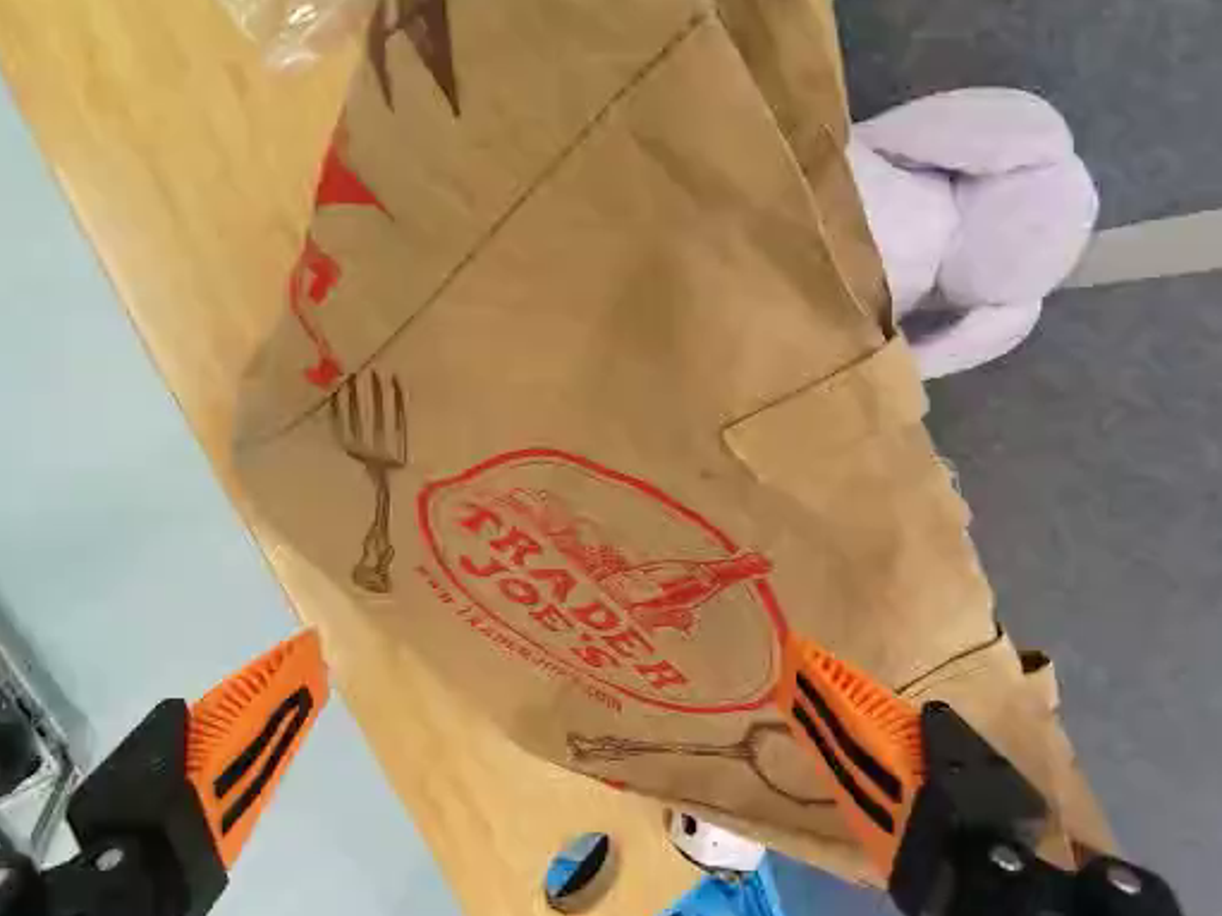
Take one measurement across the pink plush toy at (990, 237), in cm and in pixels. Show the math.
True span: about 19.2 cm
Edges: (948, 93), (1020, 338)
Span in the image = sqrt((1020 - 948)^2 + (338 - 93)^2) = 255 px
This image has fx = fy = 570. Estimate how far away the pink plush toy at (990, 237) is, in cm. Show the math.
Distance from the camera = focal length * true span / span in the image = 570 * 19.2 / 255 = 42.9 cm
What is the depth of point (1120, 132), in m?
0.375
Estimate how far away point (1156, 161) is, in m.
0.367
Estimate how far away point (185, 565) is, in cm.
94.7
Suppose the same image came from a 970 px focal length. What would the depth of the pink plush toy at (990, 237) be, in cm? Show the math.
Distance from the camera = focal length * true span / span in the image = 970 * 19.2 / 255 = 73.0 cm
